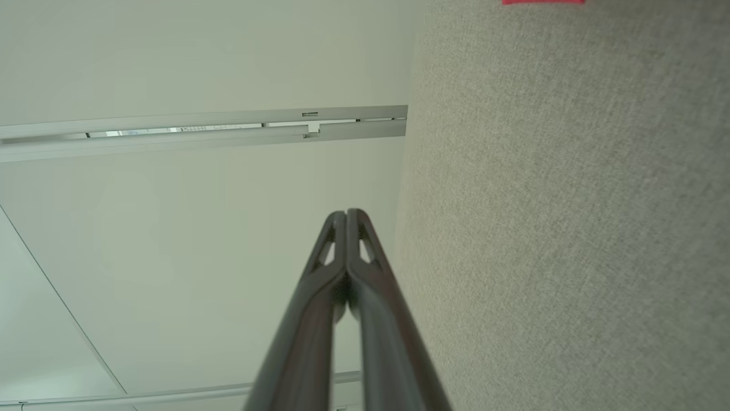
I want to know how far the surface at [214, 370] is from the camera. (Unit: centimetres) 117.3
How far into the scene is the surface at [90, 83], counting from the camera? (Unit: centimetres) 61.9
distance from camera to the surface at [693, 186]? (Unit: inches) 4.8
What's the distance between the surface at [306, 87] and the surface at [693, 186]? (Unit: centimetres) 68.8
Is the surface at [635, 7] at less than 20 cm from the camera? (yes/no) Yes.
